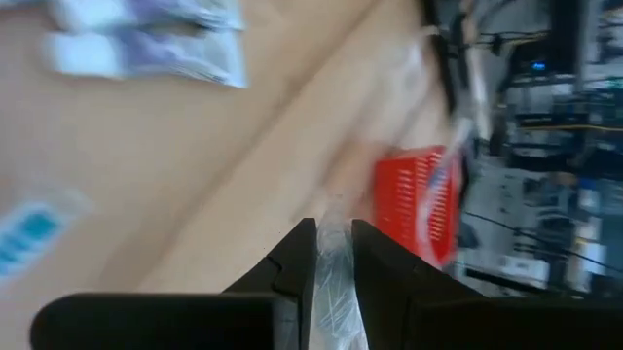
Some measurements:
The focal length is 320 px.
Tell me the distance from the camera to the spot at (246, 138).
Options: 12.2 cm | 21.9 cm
21.9 cm
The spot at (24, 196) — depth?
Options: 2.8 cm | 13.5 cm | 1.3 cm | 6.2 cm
13.5 cm
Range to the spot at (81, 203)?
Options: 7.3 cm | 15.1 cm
15.1 cm
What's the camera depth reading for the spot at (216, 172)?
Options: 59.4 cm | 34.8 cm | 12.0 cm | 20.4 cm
20.4 cm
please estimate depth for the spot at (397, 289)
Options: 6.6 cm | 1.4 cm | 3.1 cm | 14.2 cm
6.6 cm
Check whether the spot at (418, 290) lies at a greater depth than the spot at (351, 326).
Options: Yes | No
No
